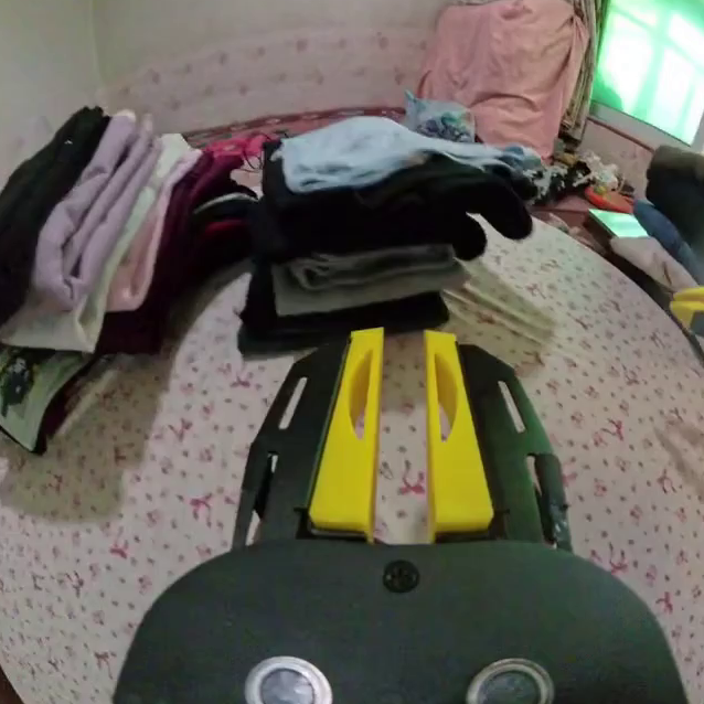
From where this photo was taken, how far away is pixel [230, 265]? In cm, please.
=> about 51.6 centimeters
Pixel [534, 380] vs pixel [267, 89]: is the first one nearer the camera? Answer yes or no.
=> yes
Which is farther from the spot the photo was taken from, pixel [663, 194] or pixel [417, 216]?
=> pixel [663, 194]
i need the depth for pixel [420, 88]
In cm, please.
=> about 163.4 centimeters
What distance separates pixel [534, 380] from pixel [417, 216]? In cm, please.
=> about 23.2 centimeters
So is pixel [246, 349] further from the camera than 50 centimeters, would you say? Answer yes or no.
=> no
